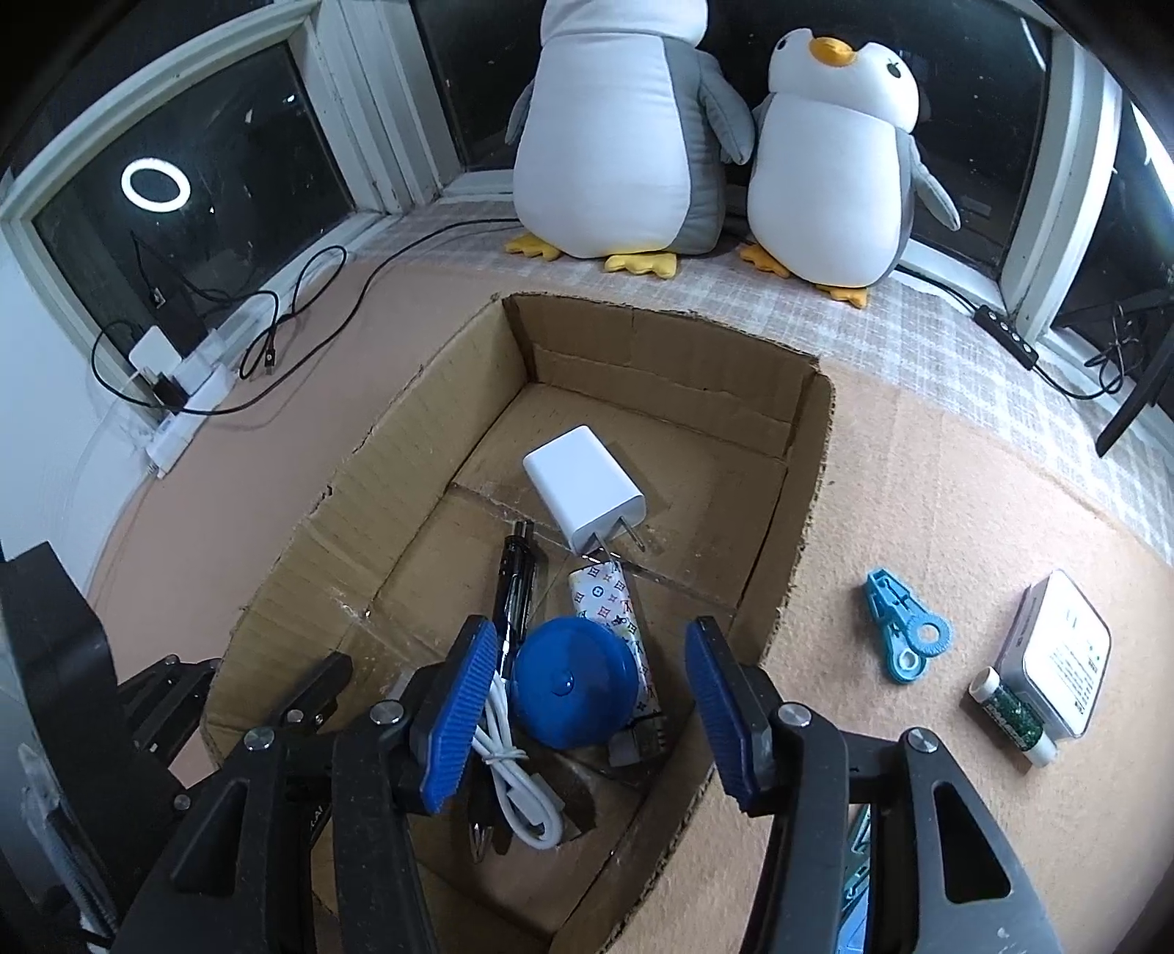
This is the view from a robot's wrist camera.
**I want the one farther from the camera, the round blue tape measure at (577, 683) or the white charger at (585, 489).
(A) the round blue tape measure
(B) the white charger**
B

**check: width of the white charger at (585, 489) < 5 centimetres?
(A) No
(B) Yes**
B

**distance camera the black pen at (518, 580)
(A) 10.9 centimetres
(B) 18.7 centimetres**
B

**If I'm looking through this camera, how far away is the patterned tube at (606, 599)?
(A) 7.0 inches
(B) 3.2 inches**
A

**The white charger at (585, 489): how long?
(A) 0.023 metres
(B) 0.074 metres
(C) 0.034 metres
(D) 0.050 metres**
D

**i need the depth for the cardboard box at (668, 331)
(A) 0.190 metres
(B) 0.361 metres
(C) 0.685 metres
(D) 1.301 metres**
A

